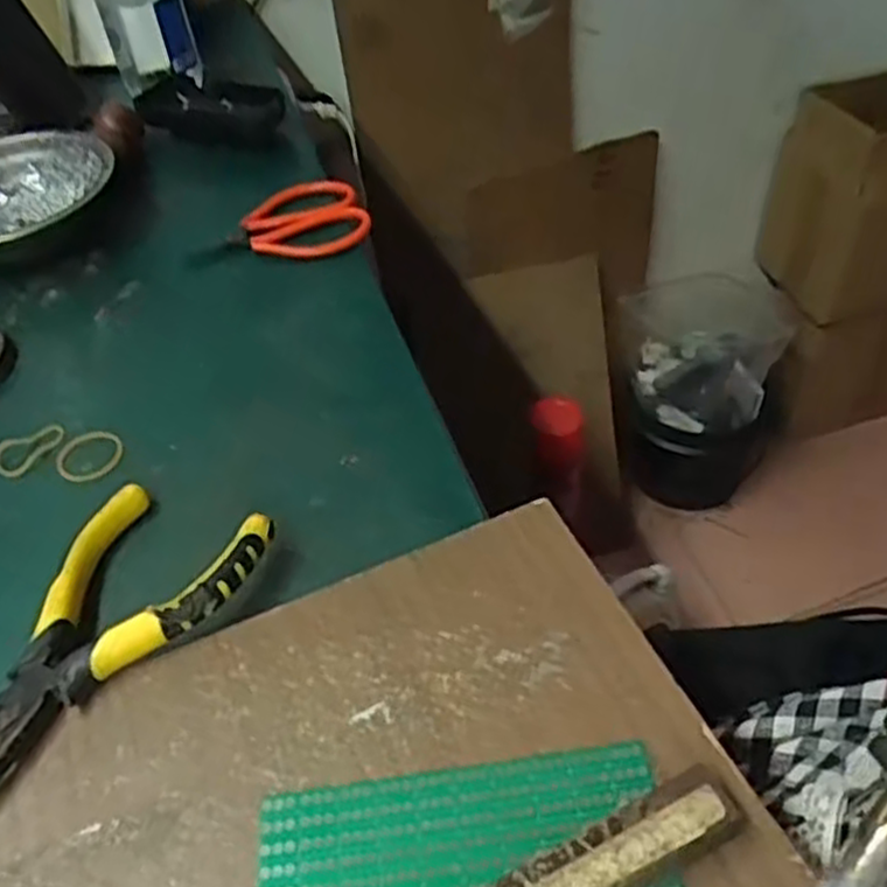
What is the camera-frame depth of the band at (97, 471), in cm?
41.5
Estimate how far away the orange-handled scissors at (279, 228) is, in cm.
52.9
